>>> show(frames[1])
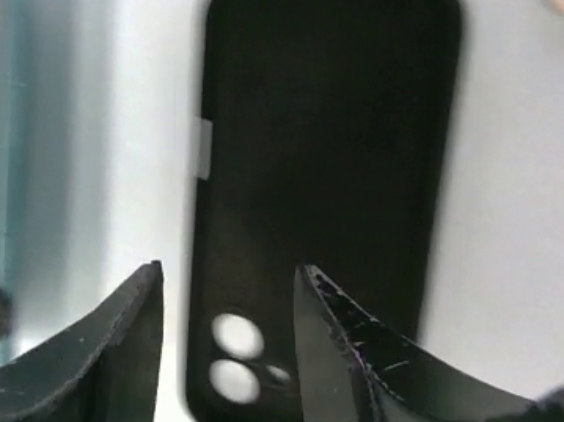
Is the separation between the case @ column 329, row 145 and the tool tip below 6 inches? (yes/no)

Yes

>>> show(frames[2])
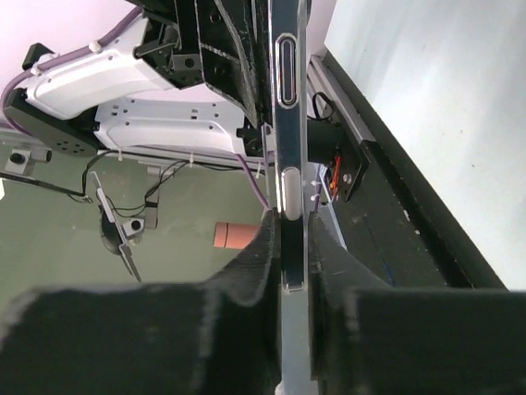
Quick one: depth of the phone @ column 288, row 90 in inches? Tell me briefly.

About 4.0 inches.

